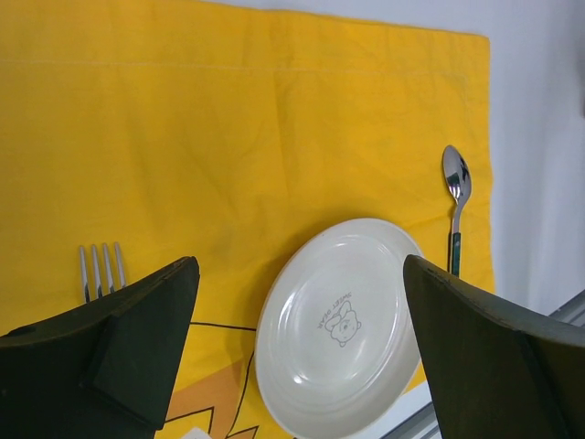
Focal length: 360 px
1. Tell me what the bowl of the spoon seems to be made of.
It seems to be made of shiny metal, probably stainless steel.
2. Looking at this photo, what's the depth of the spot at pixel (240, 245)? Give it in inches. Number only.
10.6
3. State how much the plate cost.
I can't tell the plate's price from the photo.
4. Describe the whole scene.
A yellow cloth lies on a pale surface, with a white oval-looking plate bearing a small cartoon animal drawing on it. A fork is partly visible at the left and a spoon lies at the right. Two dark gripper fingers reach in from the lower edge of the view.
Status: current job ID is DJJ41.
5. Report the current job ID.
The job ID is DJJ41.
